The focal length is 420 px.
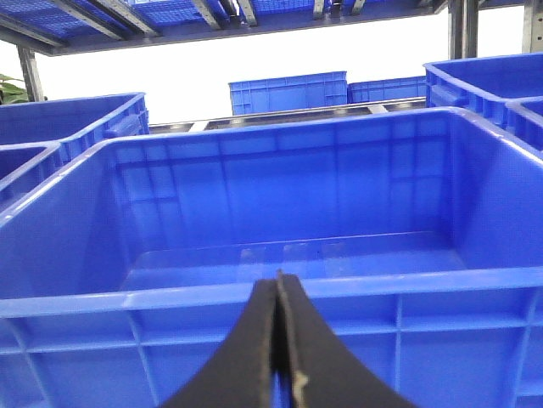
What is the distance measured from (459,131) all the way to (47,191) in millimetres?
422

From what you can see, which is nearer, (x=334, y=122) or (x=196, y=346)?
(x=196, y=346)

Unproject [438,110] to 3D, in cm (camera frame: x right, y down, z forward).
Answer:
(19.4, -9.6, 48.3)

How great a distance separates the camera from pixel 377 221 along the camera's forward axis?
53.8 centimetres

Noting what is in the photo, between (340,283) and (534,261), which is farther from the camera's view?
(534,261)

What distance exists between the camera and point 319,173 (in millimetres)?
514

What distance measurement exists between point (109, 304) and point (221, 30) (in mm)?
1974

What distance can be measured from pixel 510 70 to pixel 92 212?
75.7 cm

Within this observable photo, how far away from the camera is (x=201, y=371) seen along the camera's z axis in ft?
0.24

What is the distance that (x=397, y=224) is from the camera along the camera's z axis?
53.9cm

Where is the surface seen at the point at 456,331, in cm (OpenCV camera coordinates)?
(9.8, 7.1, 21.9)

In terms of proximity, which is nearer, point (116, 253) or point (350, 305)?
point (350, 305)

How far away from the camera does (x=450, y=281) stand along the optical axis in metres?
0.20

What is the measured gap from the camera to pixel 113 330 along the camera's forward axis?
0.741 feet

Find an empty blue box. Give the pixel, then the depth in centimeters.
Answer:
(293, 204), 53.2 centimeters

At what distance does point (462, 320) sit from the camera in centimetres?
21.5

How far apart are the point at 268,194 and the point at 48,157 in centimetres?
25.7

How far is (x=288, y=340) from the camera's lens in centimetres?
8.4
